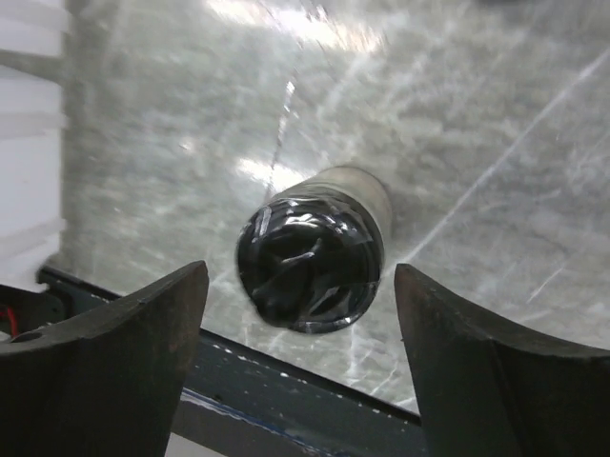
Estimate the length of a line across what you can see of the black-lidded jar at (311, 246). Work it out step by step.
True size ≈ 6.0 cm
Endpoints: (241, 233), (384, 261)
Size in pixels = sqrt((384 - 241)^2 + (261 - 233)^2) = 146 px
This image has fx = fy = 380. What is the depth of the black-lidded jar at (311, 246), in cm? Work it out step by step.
Distance from the camera = focal length * true size / size in pixels = 380 * 6.0 / 146 = 15.6 cm
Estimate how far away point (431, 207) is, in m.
0.243
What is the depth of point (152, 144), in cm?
28.0
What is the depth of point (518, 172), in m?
0.224
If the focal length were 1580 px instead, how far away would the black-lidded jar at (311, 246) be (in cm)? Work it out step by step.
Distance from the camera = focal length * true size / size in pixels = 1580 * 6.0 / 146 = 64.9 cm
